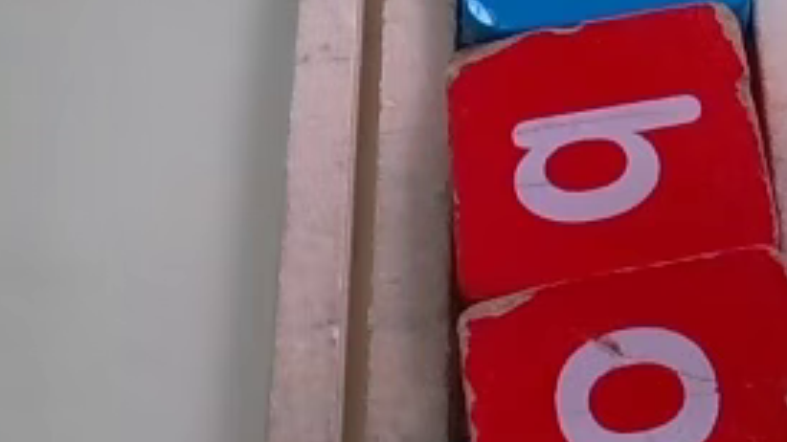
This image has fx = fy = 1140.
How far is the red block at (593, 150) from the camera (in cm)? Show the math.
Actual span ≈ 2.9 cm
Opposite edges: (454, 177), (753, 120)
Span in pixels = √((753 - 454)² + (177 - 120)²) = 304 px
Distance from the camera = focal length · actual span / span in pixels = 1140 · 2.9 / 304 = 10.9 cm
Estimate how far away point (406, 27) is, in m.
0.132
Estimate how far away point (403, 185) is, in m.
0.125
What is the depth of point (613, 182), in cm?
10.6
